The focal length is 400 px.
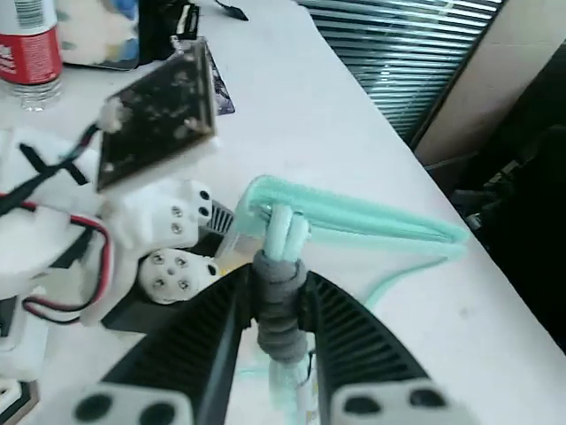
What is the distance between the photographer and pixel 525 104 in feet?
4.664

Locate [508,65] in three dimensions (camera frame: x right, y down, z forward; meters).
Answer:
(0.638, -0.432, 1.177)

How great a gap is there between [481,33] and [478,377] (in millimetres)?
997

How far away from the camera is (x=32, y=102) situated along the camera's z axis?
0.393 meters

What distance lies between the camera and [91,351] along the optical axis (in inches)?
11.61

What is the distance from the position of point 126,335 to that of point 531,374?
0.415 m

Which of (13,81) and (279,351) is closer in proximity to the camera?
(279,351)

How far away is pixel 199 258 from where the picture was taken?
178 mm

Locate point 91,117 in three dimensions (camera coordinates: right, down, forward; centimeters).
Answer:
(-20.8, -9.9, 41.5)

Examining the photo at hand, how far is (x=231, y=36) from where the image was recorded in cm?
58.7

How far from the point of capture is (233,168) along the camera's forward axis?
17.60 inches

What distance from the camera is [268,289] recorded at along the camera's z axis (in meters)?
0.127

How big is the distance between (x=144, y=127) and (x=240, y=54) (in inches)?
19.32

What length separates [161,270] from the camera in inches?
6.21

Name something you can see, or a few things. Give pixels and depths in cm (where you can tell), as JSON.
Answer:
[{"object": "bottle", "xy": [30, 53], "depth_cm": 36.1}, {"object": "pouch", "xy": [354, 218]}]

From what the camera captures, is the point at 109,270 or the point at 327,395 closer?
the point at 327,395

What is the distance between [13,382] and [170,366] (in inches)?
9.59

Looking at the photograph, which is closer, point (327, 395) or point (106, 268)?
point (327, 395)
